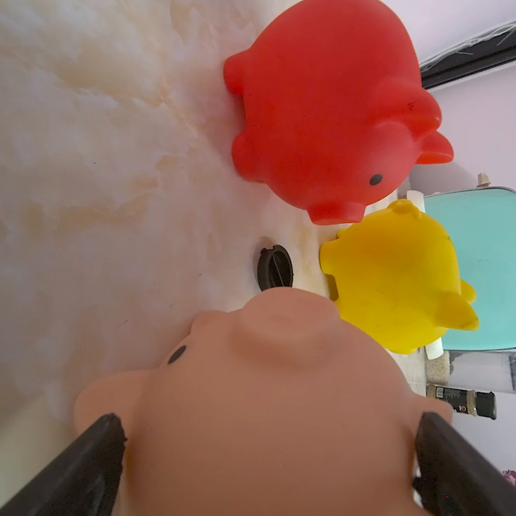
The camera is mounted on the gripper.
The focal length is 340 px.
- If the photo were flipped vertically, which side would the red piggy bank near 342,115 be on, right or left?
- Right
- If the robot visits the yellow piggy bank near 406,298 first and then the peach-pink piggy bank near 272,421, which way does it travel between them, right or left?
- Left
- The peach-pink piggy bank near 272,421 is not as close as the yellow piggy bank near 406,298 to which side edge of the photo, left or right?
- Right
